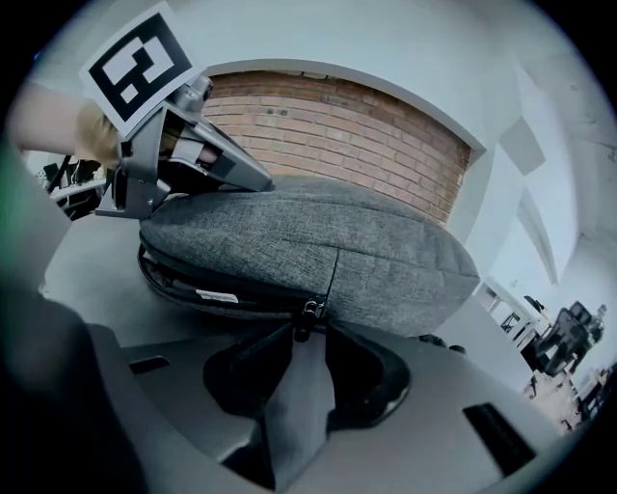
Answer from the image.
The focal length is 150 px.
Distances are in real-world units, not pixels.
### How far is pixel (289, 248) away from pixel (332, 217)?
0.04m

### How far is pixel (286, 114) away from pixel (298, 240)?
0.79m

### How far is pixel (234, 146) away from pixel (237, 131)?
0.78m

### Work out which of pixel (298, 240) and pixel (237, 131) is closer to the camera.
pixel (298, 240)

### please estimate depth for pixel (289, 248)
0.10m

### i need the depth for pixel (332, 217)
0.11m

